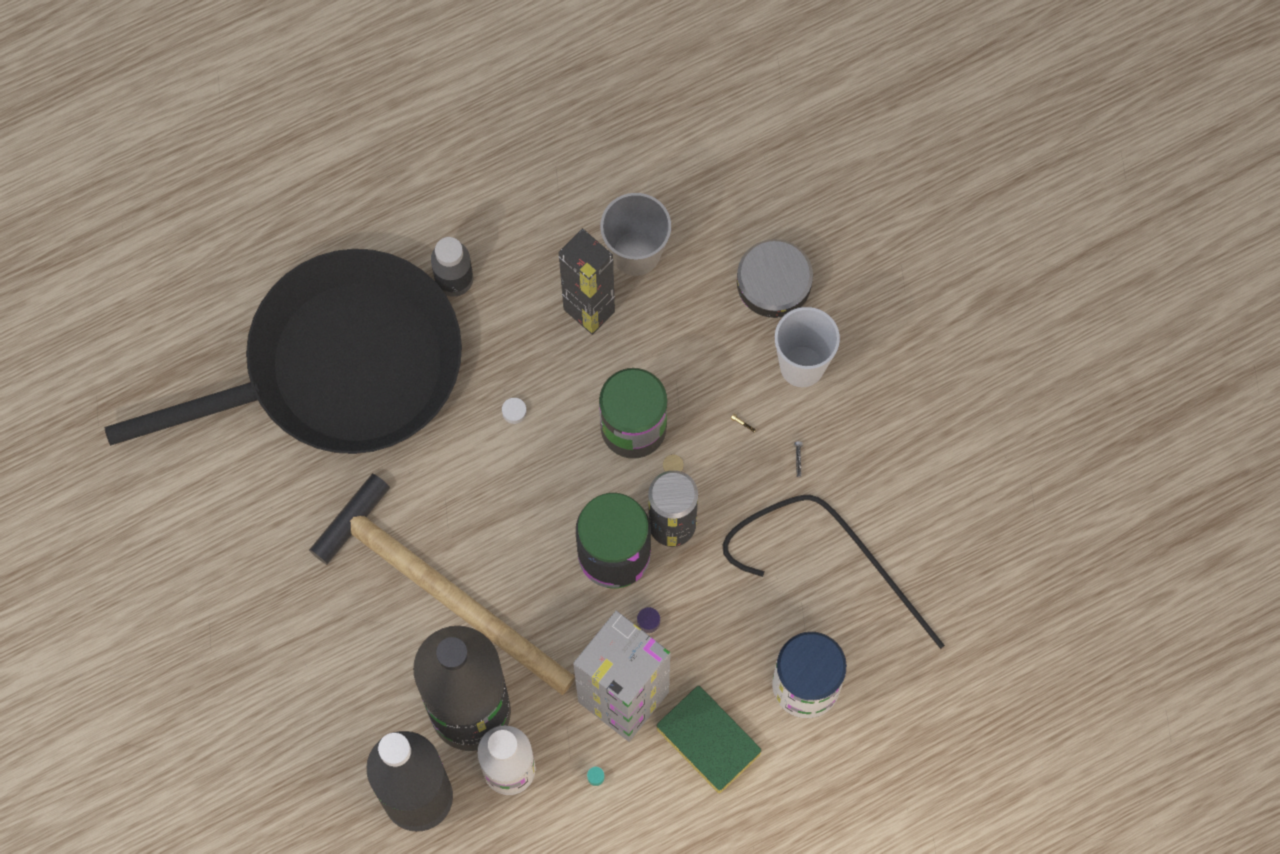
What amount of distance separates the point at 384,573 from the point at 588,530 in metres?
0.260

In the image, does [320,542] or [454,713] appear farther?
[320,542]

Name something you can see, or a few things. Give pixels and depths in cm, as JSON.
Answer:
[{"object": "can", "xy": [774, 278], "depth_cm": 318.2}]

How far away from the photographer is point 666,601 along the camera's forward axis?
3114 millimetres

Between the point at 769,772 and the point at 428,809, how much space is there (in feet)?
1.251

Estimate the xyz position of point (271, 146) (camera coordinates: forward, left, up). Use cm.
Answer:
(326.6, 42.5, 32.3)

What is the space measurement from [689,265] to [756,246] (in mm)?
83

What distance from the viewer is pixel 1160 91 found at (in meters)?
3.282

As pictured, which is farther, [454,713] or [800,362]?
[800,362]

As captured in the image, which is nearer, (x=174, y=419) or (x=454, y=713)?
(x=454, y=713)

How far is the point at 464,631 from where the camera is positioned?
2.850 metres

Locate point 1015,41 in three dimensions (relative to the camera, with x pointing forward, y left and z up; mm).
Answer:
(3301, -437, 449)

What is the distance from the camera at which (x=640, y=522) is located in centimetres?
300.9

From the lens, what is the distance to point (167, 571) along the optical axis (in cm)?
312.4

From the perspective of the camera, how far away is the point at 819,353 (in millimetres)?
3183

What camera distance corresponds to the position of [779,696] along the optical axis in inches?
119.80

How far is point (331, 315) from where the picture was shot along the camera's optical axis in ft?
10.510

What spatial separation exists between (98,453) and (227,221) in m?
0.306
